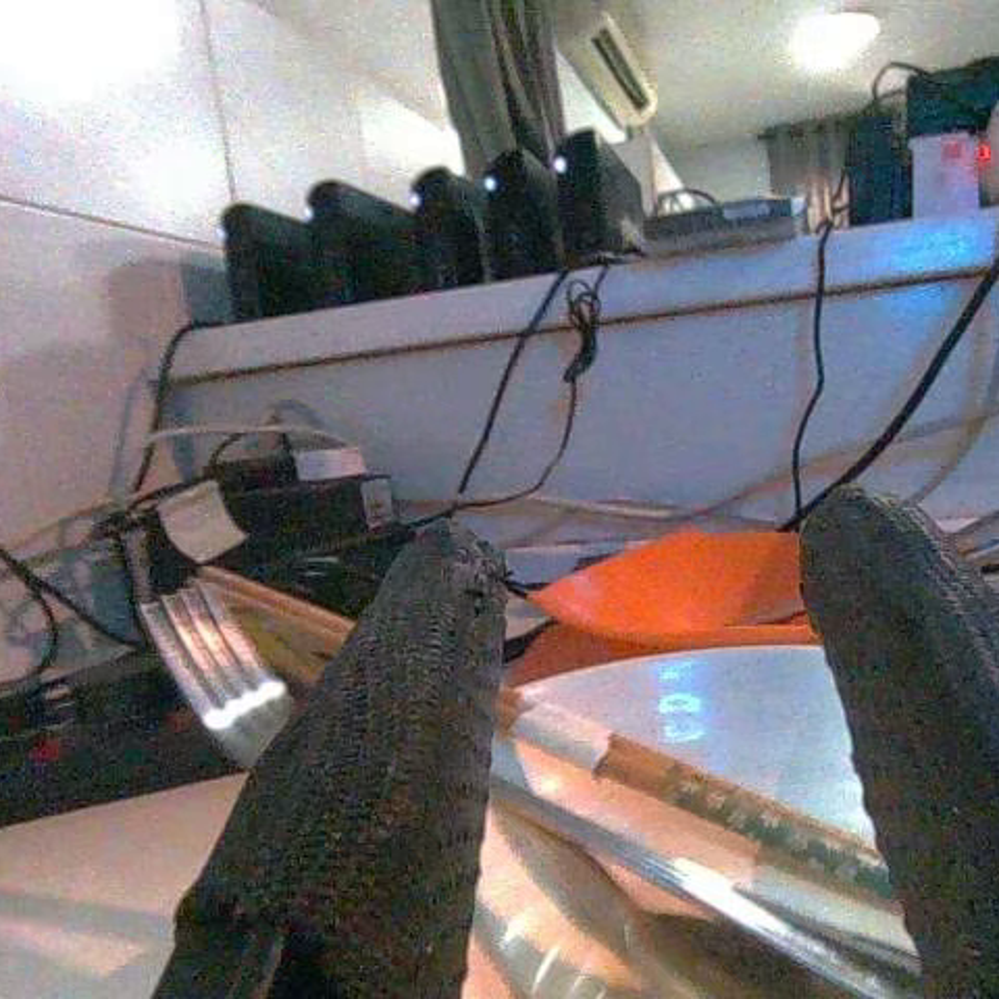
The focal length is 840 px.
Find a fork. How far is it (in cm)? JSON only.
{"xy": [207, 656], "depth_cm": 19.6}
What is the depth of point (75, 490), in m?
0.646
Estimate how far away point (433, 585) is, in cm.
8.5
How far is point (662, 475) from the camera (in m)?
0.614
